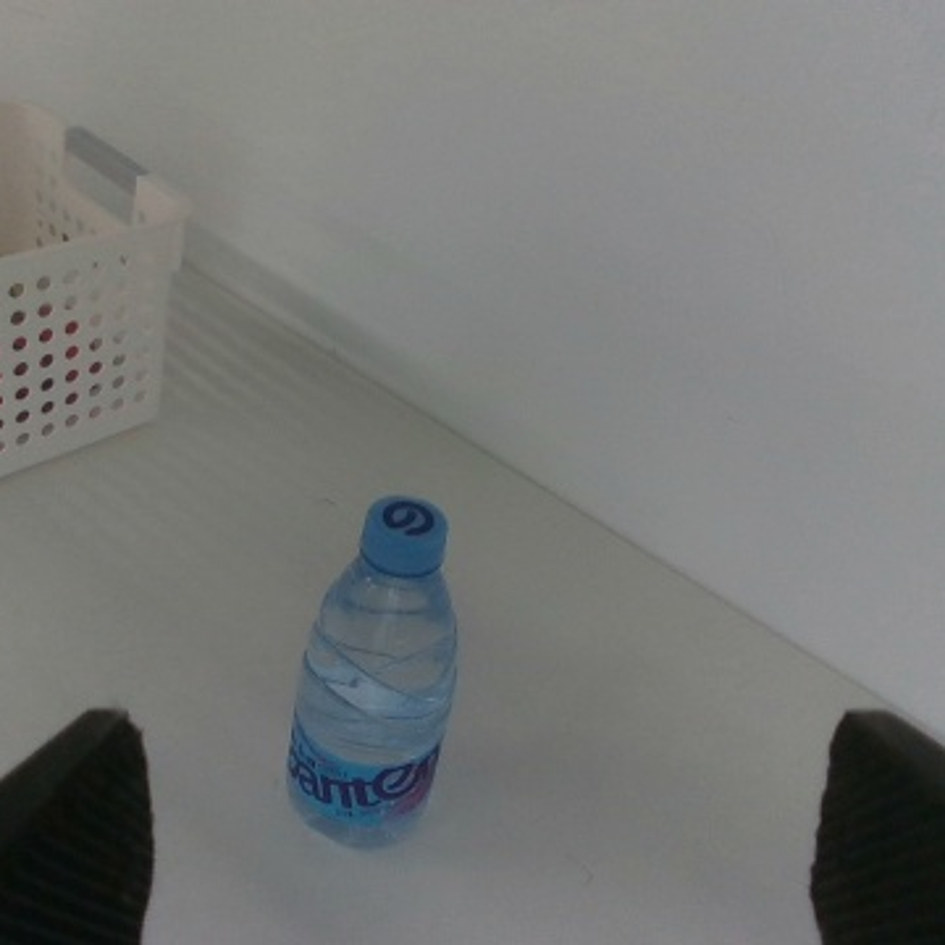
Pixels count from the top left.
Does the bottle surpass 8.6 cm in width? no
